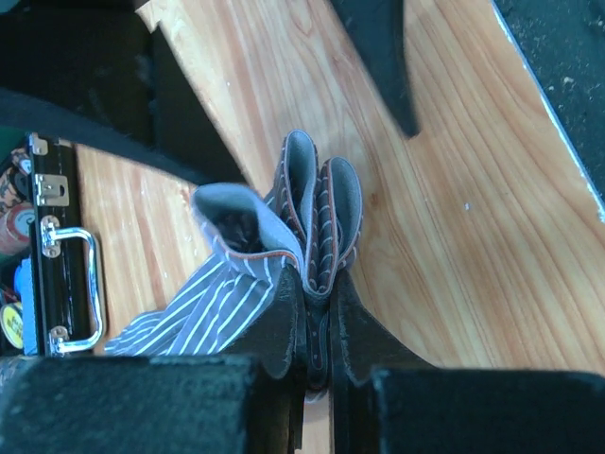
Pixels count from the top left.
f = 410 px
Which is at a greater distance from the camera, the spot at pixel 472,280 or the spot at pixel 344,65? The spot at pixel 344,65
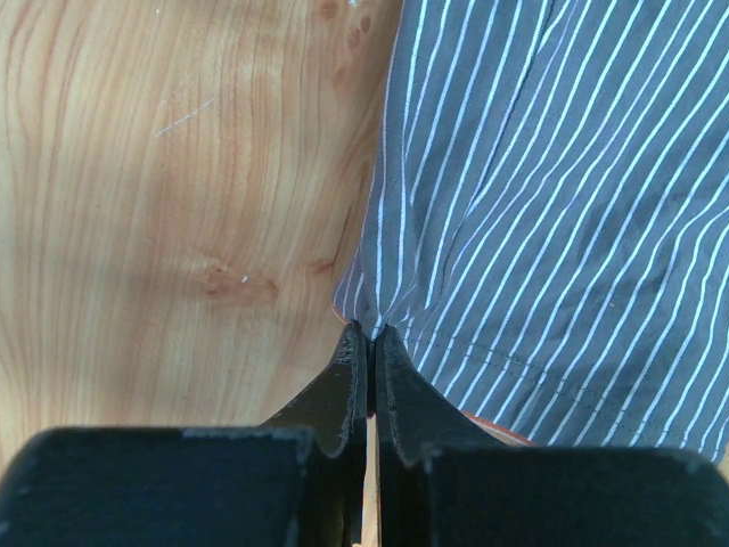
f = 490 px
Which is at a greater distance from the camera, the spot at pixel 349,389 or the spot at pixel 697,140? The spot at pixel 697,140
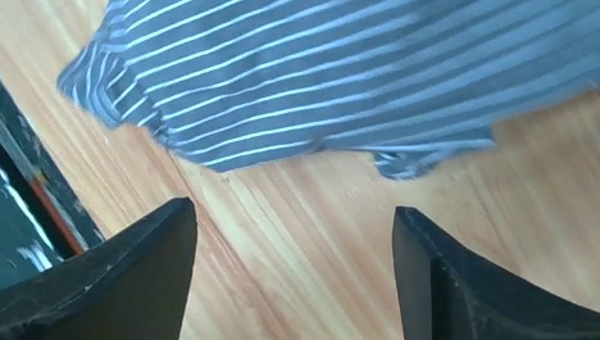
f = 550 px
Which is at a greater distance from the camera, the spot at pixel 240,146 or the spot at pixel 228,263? The spot at pixel 228,263
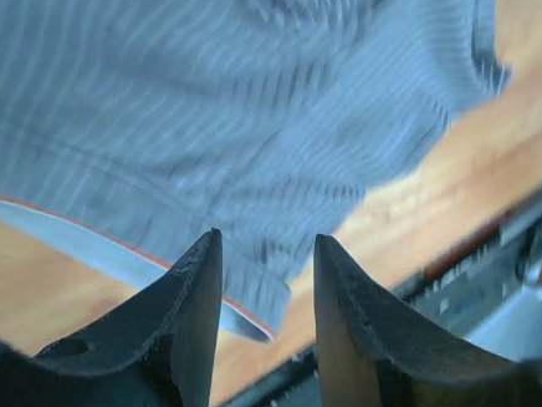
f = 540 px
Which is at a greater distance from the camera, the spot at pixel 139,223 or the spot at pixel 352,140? The spot at pixel 352,140
